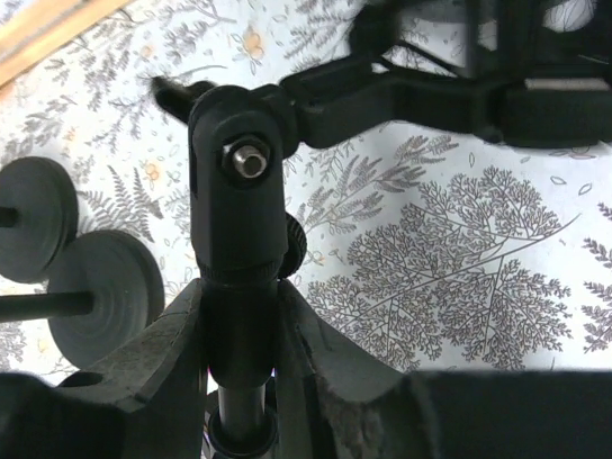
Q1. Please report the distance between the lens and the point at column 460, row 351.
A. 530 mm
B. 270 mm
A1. B

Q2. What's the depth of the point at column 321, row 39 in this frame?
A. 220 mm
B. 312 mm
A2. B

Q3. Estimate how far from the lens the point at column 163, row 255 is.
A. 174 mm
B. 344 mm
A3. B

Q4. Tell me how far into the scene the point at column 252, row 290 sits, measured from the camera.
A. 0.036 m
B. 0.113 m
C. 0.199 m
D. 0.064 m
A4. B

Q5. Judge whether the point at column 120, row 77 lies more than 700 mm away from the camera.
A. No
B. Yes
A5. A

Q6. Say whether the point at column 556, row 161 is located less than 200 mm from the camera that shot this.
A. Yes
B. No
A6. B

